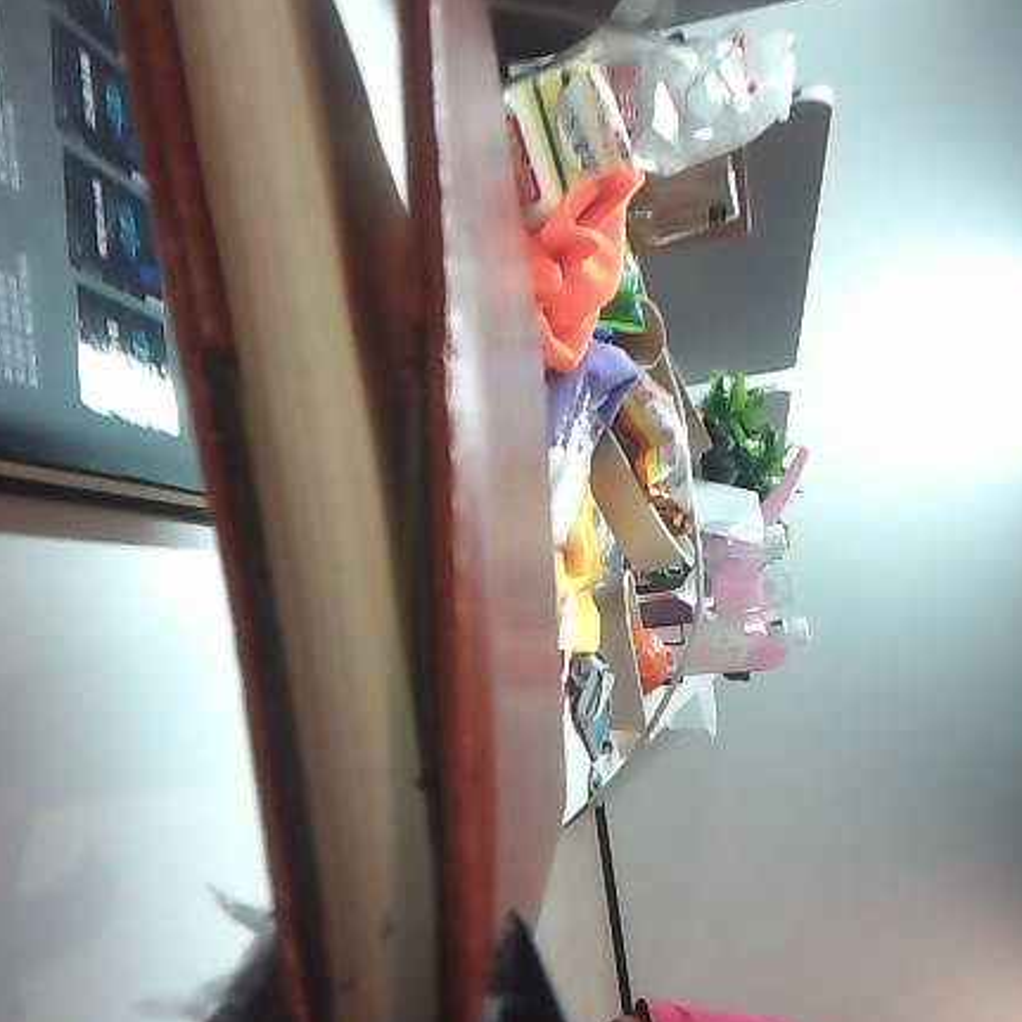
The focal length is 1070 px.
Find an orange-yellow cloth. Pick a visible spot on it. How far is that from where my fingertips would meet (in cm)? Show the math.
Where the fingertips would meet: at (396, 955), depth ~ 9.5 cm
Orange-yellow cloth: at (579, 243), depth ~ 87.0 cm
Forward = object depth - fingertip depth = 87.0 - 9.5 = 77.5 cm
Right of the fingertips ~ 7.2 cm
Down from the fingertips ~ -26.6 cm
Straight-line distance = sqrt(forward**2 + right**2 + down**2) = sqrt(77.5**2 + 7.2**2 + (-26.6)**2) = 82.3 cm
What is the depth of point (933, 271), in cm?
450.5
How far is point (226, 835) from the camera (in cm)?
35.2
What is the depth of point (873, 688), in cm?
450.2
